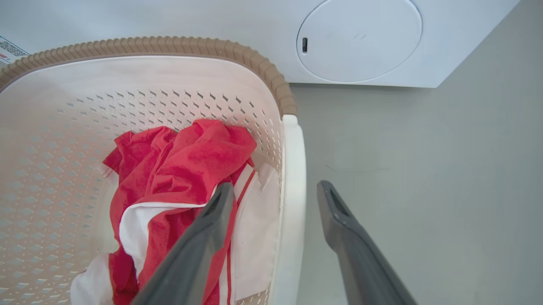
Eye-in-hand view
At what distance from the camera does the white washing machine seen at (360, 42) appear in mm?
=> 185
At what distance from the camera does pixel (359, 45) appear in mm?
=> 188
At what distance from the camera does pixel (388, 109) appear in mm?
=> 246
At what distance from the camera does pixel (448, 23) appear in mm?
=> 153
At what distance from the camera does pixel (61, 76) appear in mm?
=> 165
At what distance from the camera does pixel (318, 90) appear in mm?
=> 263
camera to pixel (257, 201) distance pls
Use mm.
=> 185
